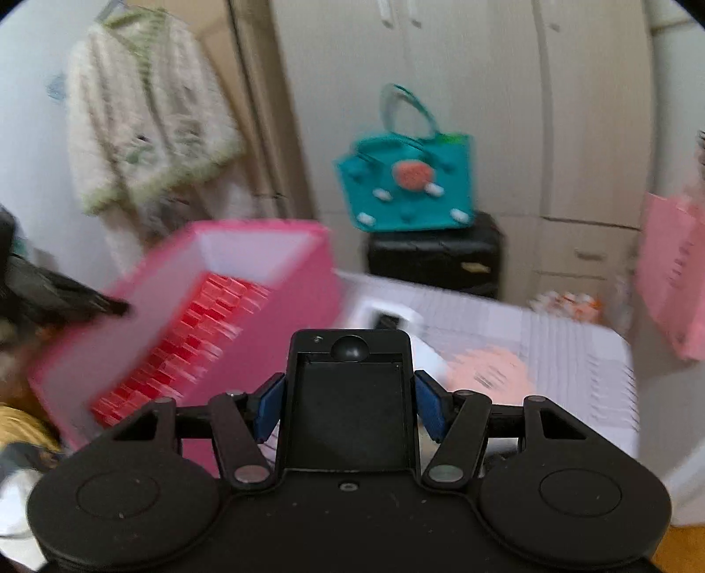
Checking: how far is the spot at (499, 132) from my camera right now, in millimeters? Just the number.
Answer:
703
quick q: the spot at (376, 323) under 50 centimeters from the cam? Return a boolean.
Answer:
true
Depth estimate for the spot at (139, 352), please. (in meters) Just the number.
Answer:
0.325
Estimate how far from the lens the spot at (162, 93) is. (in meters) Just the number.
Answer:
0.739
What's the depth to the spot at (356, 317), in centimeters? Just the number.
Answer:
32.0
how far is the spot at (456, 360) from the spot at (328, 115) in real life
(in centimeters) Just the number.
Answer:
80.8
